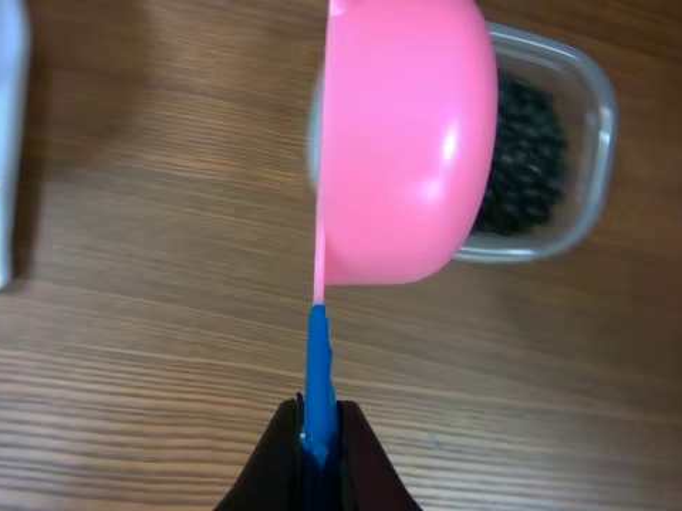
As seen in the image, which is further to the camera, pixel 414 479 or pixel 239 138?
pixel 414 479

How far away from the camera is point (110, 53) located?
277mm

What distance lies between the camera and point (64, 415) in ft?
0.954

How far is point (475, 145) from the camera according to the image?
9.4cm

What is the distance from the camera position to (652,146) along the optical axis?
33.9 centimetres

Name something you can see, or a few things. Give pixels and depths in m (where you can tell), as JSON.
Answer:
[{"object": "pink scoop", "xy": [404, 135], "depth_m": 0.093}, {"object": "thin blue handle", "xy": [317, 354]}, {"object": "hasty dip may scatter beads", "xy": [524, 149], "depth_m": 0.270}, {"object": "tub", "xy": [594, 105], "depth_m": 0.253}]

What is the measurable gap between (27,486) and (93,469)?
43 millimetres

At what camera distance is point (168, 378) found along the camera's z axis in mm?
299

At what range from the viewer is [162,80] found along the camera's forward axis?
0.283 m

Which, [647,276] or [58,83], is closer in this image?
[58,83]

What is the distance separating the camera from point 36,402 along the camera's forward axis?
0.943ft

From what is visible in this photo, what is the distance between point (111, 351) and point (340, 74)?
0.268 m

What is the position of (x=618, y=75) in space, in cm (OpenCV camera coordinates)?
(19.6, -12.7, 33.1)

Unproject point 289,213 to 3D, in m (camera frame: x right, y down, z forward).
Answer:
(-0.034, -0.028, 0.303)

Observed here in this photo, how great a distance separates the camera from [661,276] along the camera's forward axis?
349 mm

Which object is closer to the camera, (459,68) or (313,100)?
(459,68)

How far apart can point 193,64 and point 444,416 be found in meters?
0.292

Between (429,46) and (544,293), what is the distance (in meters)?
0.283
